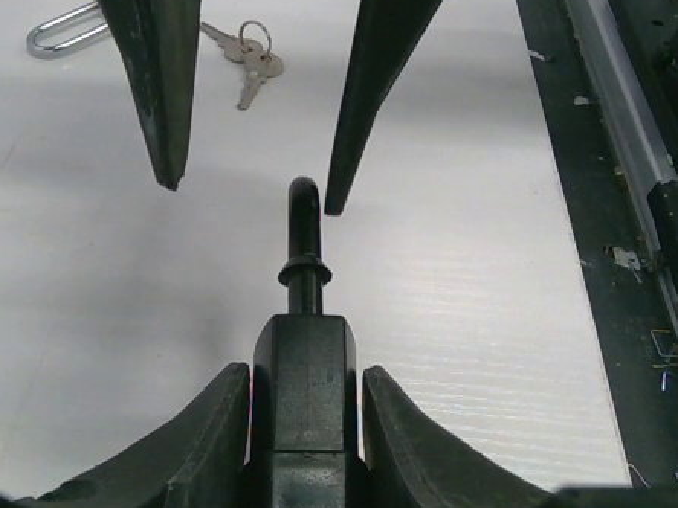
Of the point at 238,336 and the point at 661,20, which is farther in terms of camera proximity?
the point at 661,20

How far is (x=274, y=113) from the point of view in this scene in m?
0.28

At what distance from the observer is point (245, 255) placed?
0.740 feet

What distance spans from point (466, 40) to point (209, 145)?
0.16 m

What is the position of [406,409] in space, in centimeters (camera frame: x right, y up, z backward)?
(1.3, -2.9, -11.0)

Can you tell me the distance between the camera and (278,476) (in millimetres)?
108

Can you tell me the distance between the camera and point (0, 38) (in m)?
0.30

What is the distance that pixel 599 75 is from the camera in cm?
34.0

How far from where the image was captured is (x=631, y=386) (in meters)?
0.22

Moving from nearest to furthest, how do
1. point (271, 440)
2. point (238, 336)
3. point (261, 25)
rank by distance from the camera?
point (271, 440), point (238, 336), point (261, 25)

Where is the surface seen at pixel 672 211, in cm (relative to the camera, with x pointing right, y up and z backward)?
(14.2, 1.8, -25.7)

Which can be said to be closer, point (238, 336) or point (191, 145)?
point (238, 336)

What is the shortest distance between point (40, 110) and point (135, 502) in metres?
0.25

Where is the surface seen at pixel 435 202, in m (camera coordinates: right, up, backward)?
(0.040, 0.021, -0.252)

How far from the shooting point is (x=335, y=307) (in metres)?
0.21

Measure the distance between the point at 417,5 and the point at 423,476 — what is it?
0.301 feet

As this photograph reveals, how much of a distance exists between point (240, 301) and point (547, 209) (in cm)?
13.5

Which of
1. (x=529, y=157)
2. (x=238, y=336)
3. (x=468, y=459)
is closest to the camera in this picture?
(x=468, y=459)

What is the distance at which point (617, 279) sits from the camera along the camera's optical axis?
0.834 feet

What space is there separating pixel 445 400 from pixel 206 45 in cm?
22.3

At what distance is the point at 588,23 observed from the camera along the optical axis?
366 mm

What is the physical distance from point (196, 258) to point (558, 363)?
136 mm

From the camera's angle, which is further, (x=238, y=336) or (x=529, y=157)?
(x=529, y=157)
